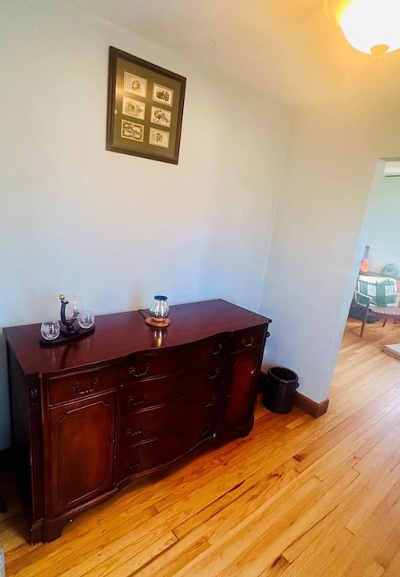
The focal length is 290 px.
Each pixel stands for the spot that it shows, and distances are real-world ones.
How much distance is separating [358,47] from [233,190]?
116 cm

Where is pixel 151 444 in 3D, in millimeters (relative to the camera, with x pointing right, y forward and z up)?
(-263, 1562, -841)

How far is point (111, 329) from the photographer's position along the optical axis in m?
1.55

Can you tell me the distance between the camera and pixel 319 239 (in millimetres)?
2322

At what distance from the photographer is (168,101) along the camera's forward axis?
171 cm

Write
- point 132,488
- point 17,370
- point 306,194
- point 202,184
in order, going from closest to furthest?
1. point 17,370
2. point 132,488
3. point 202,184
4. point 306,194

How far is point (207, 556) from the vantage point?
1.36 metres

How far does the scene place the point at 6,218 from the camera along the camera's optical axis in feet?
4.45

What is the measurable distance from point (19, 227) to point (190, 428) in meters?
1.43

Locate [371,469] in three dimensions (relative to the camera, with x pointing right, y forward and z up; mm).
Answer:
(1150, 2014, -1224)

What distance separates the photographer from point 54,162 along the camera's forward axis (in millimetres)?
1430

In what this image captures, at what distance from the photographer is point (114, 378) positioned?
130cm

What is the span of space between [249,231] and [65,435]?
6.21ft

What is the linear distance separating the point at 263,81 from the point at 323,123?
23.3 inches

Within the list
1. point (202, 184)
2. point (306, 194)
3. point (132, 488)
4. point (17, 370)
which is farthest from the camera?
point (306, 194)

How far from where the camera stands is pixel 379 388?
10.1ft

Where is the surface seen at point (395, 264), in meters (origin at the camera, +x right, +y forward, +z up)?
(3.18, 4.91, 0.39)

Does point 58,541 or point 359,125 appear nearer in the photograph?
point 58,541

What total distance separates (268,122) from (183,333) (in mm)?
1748

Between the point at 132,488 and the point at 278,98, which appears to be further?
the point at 278,98

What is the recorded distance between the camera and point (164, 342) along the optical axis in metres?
1.47

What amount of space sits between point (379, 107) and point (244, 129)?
860mm

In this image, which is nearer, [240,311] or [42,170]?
[42,170]
